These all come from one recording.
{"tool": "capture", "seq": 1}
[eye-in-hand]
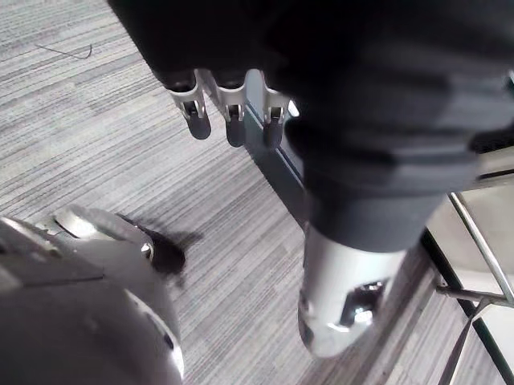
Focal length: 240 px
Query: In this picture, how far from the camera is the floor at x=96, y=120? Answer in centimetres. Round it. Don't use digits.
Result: Fifty-four centimetres.
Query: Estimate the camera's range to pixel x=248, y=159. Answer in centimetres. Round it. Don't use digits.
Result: Sixty-five centimetres.
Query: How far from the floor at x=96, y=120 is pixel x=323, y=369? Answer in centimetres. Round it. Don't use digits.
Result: Eighty-two centimetres.
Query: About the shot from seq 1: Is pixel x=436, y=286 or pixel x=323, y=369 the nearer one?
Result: Pixel x=323, y=369.
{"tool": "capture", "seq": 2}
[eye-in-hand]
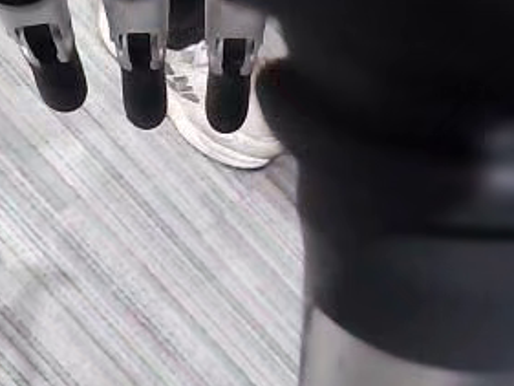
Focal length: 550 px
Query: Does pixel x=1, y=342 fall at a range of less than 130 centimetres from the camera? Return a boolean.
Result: True
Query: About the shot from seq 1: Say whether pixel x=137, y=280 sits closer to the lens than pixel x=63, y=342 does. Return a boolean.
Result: False
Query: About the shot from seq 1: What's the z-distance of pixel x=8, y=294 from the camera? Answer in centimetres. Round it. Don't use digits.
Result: Ten centimetres.
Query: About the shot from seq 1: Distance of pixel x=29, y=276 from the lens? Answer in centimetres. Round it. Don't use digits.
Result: Twelve centimetres.
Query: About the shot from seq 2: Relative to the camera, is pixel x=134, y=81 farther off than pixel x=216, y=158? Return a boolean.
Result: False
